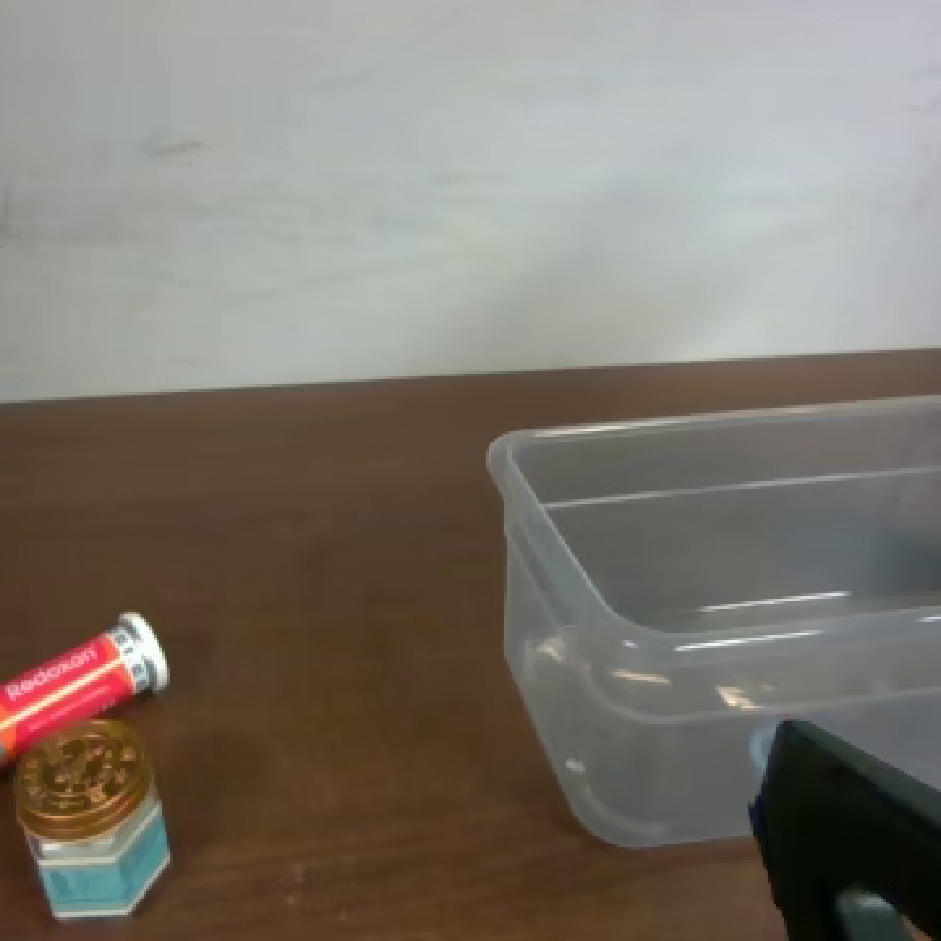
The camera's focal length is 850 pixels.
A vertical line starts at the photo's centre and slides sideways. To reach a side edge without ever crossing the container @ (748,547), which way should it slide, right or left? left
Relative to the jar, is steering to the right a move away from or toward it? away from
